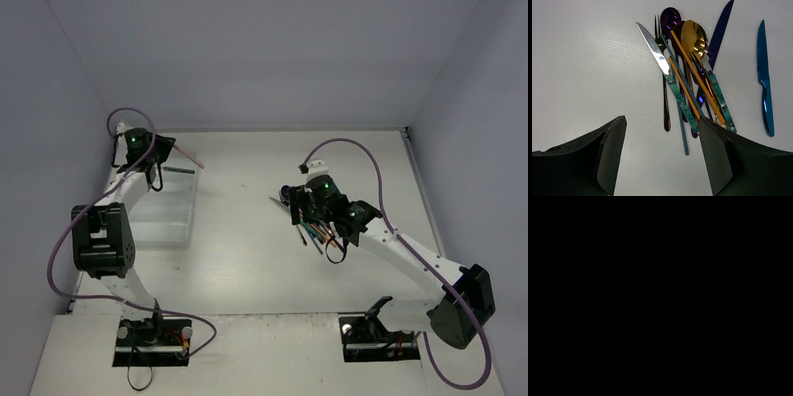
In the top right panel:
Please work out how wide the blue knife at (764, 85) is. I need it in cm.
Probably around 2.0 cm.

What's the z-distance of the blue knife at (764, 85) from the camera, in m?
Somewhere near 0.289 m.

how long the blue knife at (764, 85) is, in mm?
close to 200 mm

